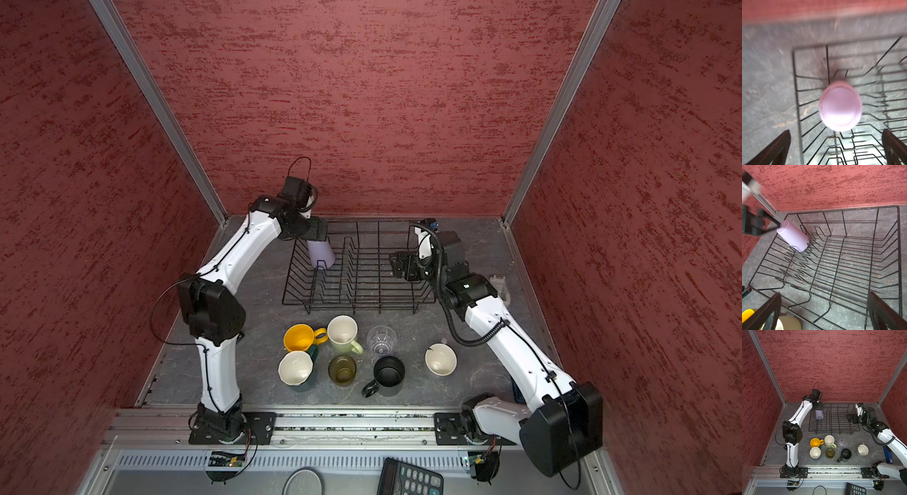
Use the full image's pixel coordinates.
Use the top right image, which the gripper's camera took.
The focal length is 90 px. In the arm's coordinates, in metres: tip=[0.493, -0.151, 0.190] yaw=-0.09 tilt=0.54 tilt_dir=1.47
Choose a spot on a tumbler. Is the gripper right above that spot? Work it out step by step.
Tumbler: pixel (840, 108)
Where the gripper would land: (836, 123)
Error right in the image ≈ 0.006 m
Error up in the image ≈ 0.019 m
Image right, in the arm's axes = (cos(yaw), sin(yaw)) = (cos(-0.09), sin(-0.09)) = (0.996, -0.090)
Image up, in the arm's axes = (-sin(yaw), cos(yaw)) = (0.090, 0.996)
Move = error right · image right + error up · image up = 0.006 · (0.996, -0.090) + 0.019 · (0.090, 0.996) = (0.008, 0.018) m
New position = tip + move = (0.493, -0.151) + (0.008, 0.018) = (0.501, -0.133) m
Distance to move = √(0.008² + 0.018²) = 0.01970 m
Lined up (within 0.02 m)? 0.01970 < 0.02, so yes
